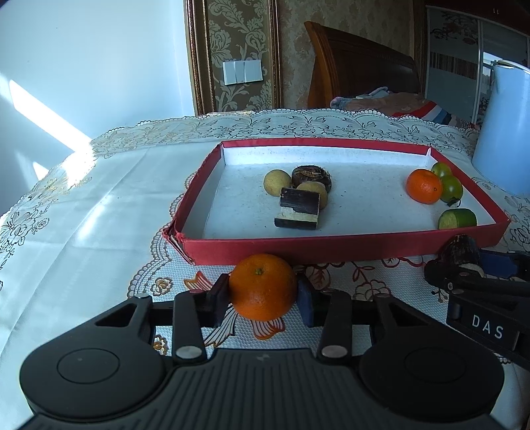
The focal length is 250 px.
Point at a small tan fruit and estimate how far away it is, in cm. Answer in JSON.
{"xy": [277, 178], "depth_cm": 25.0}
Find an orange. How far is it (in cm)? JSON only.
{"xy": [262, 284], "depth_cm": 13.1}
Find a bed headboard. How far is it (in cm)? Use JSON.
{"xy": [352, 64], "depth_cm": 112.0}
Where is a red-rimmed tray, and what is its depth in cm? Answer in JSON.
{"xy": [223, 220], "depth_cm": 23.4}
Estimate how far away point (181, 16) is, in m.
0.57
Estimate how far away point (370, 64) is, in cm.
125.4
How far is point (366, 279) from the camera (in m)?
0.17
